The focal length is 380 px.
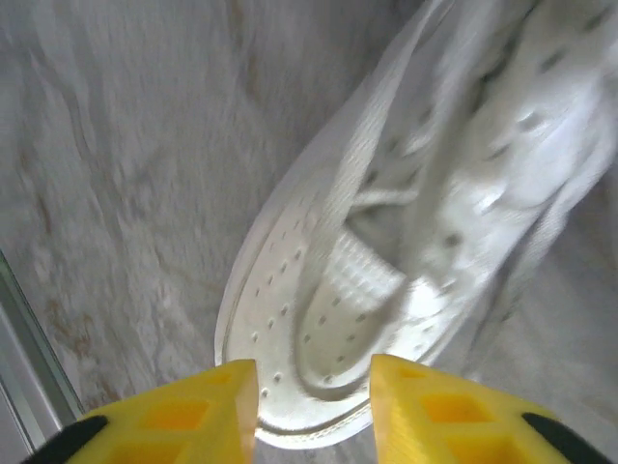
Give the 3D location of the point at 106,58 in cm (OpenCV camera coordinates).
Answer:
(-12.5, -10.7, 22.9)

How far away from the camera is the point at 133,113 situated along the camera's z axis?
0.22 m

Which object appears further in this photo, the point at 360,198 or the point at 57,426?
the point at 57,426

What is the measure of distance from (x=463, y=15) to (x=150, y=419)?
126mm

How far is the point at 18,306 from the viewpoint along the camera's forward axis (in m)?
0.20

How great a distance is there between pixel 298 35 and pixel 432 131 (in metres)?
0.14

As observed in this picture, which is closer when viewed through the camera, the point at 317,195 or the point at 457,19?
the point at 457,19

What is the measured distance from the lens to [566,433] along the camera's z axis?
0.06 m

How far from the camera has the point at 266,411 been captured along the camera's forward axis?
0.410 ft

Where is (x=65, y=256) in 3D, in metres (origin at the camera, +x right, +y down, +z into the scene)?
(-0.135, 0.013, 0.206)

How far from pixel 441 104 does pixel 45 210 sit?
21.8cm

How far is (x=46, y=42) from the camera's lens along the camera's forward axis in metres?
0.24

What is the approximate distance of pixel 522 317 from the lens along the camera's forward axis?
0.17 metres

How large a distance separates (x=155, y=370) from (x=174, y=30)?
195 millimetres

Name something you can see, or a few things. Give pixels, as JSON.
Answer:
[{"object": "flat lace strand", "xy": [362, 275]}]

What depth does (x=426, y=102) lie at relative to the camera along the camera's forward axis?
0.11 m

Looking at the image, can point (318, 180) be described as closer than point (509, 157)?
No

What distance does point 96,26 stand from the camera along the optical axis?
0.23m
